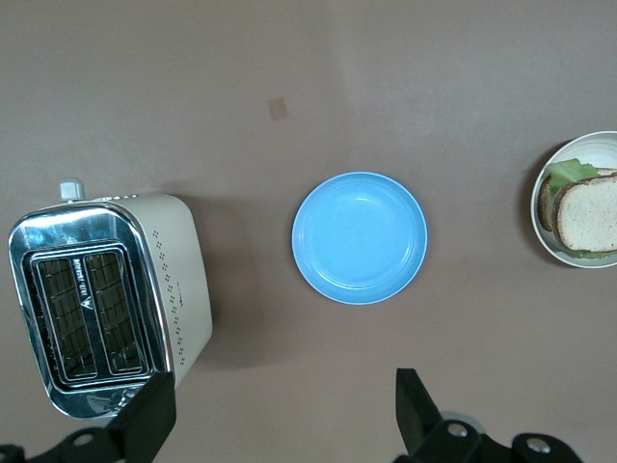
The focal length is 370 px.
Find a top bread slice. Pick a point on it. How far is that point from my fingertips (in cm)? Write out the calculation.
Where the fingertips would meet: pixel (288, 376), depth: about 16.4 cm
Top bread slice: pixel (585, 204), depth: about 54.5 cm
Ahead = object depth - fingertip depth = 54.5 - 16.4 = 38.1 cm
Right of the fingertips: about 41.4 cm
Down from the fingertips: about -10.7 cm
Distance = sqrt(ahead^2 + right^2 + down^2) = sqrt(38.1^2 + 41.4^2 + (-10.7)^2) = 57.3 cm
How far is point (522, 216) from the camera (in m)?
0.569
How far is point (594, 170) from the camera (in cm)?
54.1
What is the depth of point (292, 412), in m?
0.625
